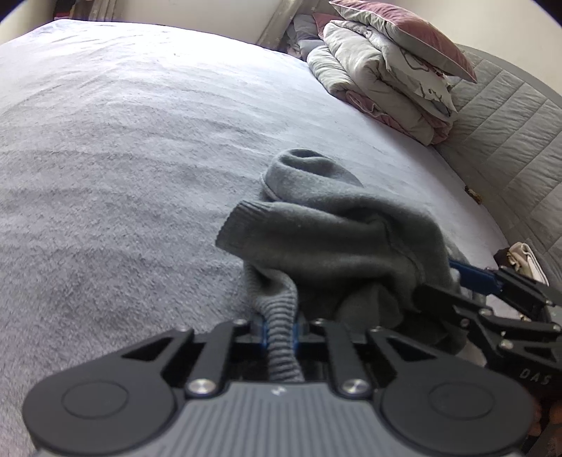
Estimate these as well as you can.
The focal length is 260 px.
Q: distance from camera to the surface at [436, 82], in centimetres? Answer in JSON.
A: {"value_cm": 67}
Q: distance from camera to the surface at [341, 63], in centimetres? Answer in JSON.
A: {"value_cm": 79}
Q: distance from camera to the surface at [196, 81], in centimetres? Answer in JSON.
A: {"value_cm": 41}
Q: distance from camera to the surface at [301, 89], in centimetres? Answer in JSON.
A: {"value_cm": 64}
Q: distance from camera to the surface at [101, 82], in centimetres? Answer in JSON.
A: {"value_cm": 29}
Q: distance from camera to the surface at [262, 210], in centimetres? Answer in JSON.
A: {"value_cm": 14}
